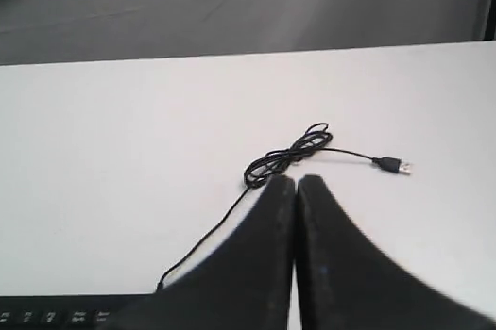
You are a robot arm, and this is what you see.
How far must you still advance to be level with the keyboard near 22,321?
Roughly 0.184 metres ahead of the tips.
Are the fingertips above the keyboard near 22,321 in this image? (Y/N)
Y.
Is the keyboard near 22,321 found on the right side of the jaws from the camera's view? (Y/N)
N
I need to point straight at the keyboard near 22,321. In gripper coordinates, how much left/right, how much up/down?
Move the gripper 0.207 metres to the left and 0.213 metres down.
